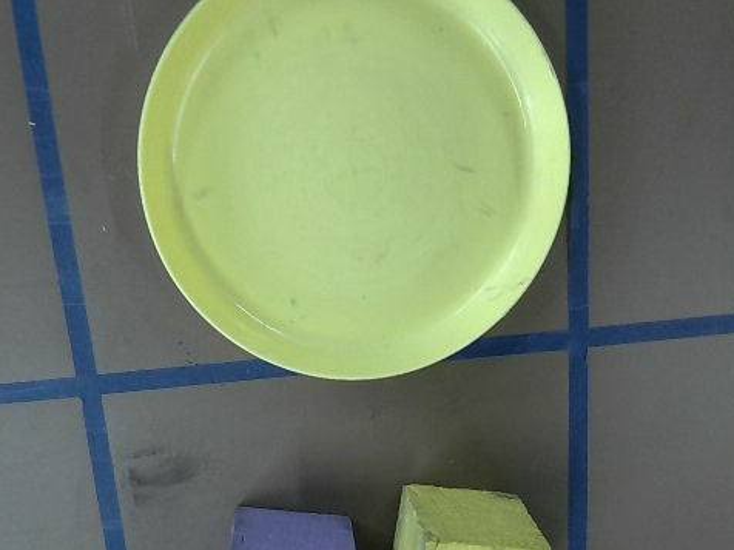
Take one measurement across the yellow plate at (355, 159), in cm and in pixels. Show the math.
Real span ≈ 18.5 cm
Edges: (141, 188), (565, 188)
Apparent span = 565 - 141 = 424 px
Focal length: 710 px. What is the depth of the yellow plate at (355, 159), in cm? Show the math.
Depth = focal length * real span / apparent span = 710 * 18.5 / 424 = 31.0 cm
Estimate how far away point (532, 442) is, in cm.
36.2
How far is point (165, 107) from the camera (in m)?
0.30
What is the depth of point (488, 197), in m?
0.33
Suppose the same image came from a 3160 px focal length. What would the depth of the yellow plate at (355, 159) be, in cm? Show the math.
Depth = focal length * real span / apparent span = 3160 * 18.5 / 424 = 137.9 cm
